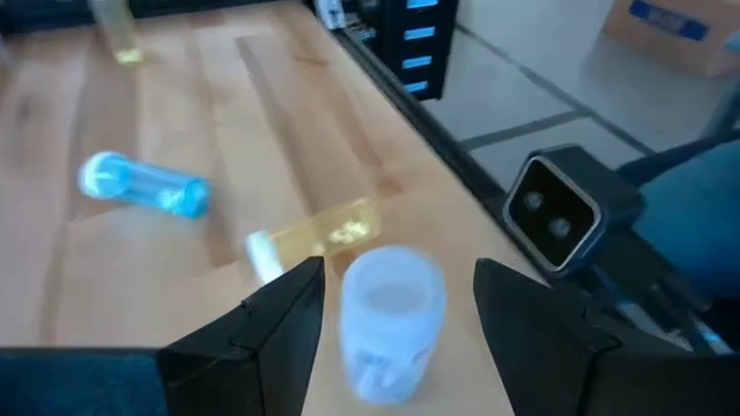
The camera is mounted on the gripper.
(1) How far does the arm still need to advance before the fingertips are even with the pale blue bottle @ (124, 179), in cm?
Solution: It's 10.0 cm.
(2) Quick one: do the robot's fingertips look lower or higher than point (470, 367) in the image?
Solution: The robot's fingertips are higher in the image.
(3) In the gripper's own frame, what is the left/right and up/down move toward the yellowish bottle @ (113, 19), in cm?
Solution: Shift 22.1 cm to the left and 9.9 cm up.
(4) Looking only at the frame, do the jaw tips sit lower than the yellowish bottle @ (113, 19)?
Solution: Yes.
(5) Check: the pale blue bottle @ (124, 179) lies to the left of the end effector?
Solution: yes
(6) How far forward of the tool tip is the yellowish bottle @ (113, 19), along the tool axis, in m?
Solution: 0.238 m in the pointing direction.
